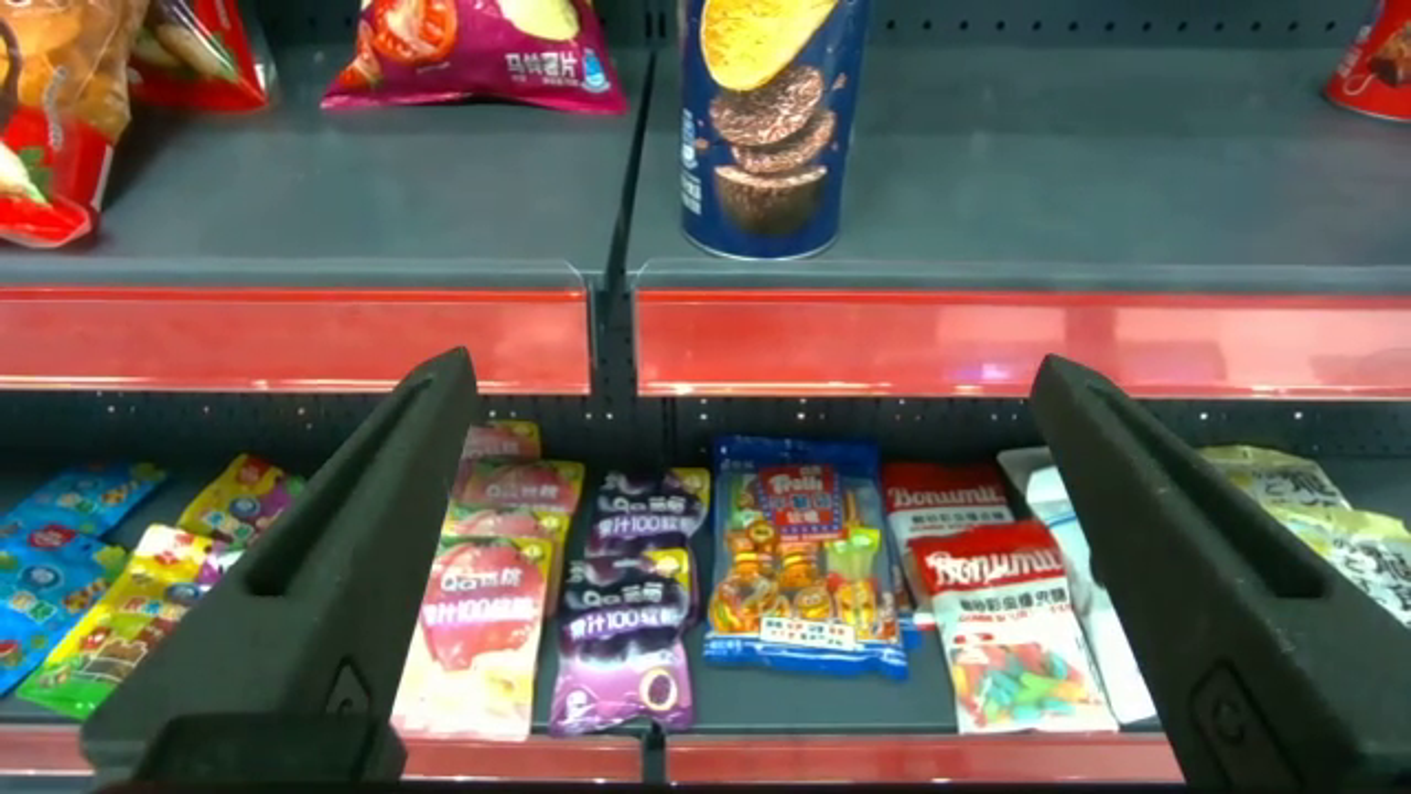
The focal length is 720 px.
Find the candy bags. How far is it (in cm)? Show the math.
Position in the image: (805, 550)
Opposite edges: (718, 550), (889, 561)
Size in the image = sqrt((889 - 718)^2 + (561 - 550)^2) = 171 px
Real size: about 14.9 cm
Distance = focal length * real size / size in the image = 720 * 14.9 / 171 = 62.7 cm
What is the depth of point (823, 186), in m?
0.257
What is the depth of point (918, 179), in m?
0.332
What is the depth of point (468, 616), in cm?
57.9
